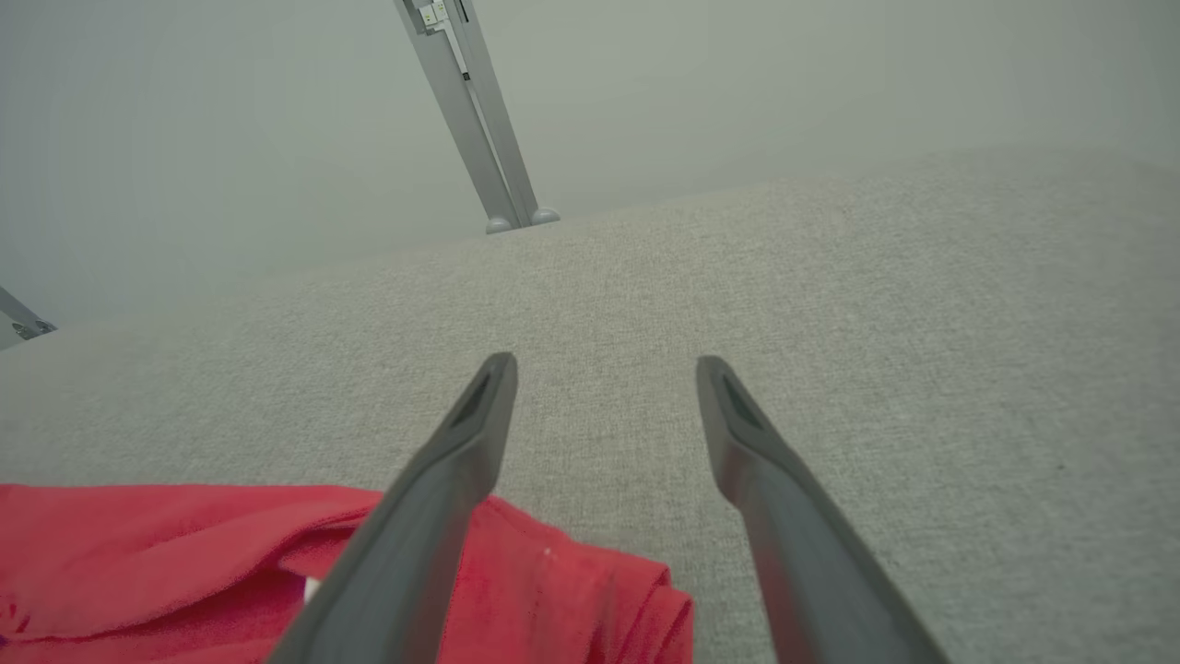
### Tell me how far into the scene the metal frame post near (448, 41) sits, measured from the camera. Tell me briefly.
Estimated at 50 centimetres.

